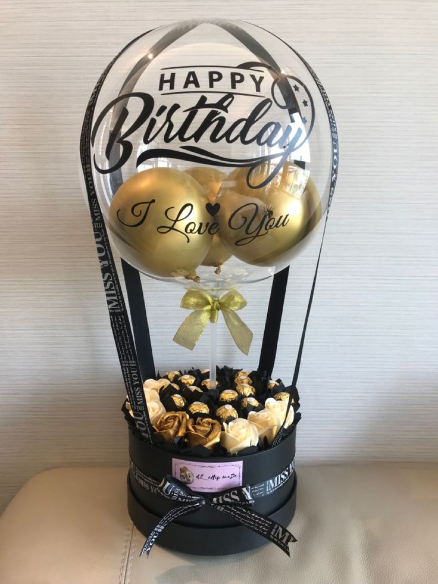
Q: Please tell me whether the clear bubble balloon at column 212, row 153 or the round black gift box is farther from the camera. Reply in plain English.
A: As for the clear bubble balloon at column 212, row 153 and the round black gift box, the farther away is the round black gift box.
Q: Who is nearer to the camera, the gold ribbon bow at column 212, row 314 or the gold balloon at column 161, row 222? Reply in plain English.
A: Between the gold ribbon bow at column 212, row 314 and the gold balloon at column 161, row 222, the one closer to the camera is the gold balloon.
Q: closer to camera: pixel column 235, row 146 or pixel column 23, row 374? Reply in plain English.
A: Between pixel column 235, row 146 and pixel column 23, row 374, the one that comes first in depth is pixel column 235, row 146.
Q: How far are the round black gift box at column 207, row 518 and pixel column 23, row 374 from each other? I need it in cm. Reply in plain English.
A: From the round black gift box at column 207, row 518 to pixel column 23, row 374 it is 45.9 cm.
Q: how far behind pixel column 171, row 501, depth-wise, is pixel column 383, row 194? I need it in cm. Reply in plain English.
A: The range offset of pixel column 383, row 194 beyond pixel column 171, row 501 is 16.7 cm.
